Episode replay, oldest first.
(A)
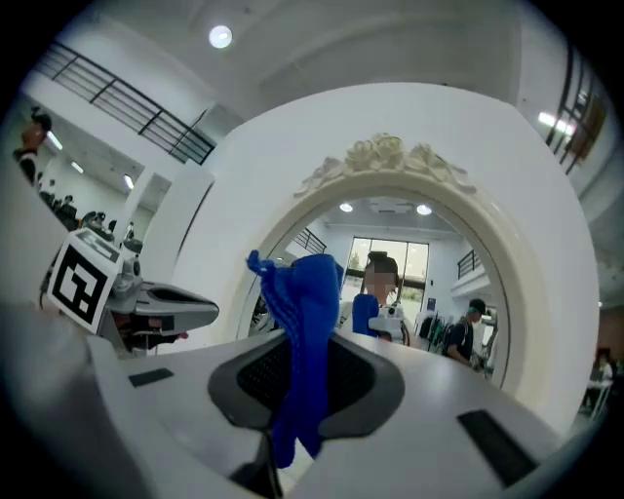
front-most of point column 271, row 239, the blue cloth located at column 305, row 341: the blue cloth located at column 305, row 341
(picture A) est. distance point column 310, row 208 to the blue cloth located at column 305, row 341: 0.255 m
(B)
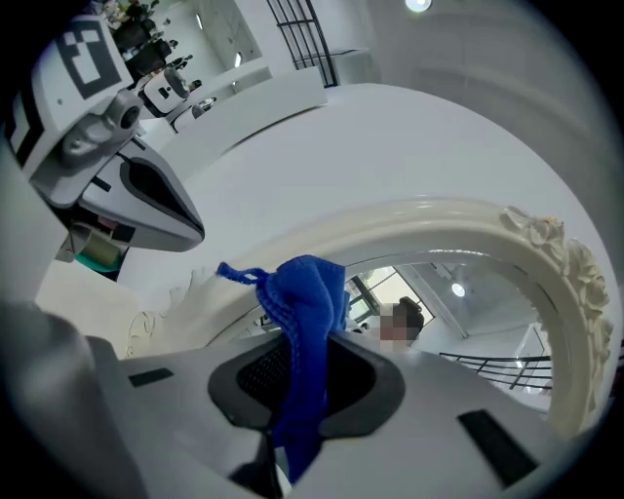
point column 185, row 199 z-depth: 0.106 m
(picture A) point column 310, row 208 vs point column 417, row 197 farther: point column 310, row 208
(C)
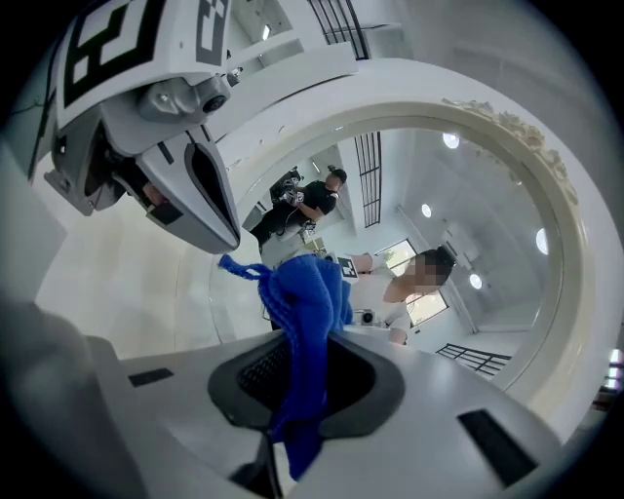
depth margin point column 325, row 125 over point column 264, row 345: 0.170 m
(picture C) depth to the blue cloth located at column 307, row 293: 0.088 m
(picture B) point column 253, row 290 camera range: 0.127 m
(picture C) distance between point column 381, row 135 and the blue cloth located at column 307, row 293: 5.056 m
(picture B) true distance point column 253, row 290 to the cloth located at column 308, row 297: 0.066 m
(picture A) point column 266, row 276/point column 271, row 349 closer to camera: point column 271, row 349
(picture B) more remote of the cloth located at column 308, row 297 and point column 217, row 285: point column 217, row 285
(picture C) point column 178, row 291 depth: 0.193 m
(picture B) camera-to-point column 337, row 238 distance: 0.123 m
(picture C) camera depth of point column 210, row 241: 0.097 m
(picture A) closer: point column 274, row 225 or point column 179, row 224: point column 274, row 225
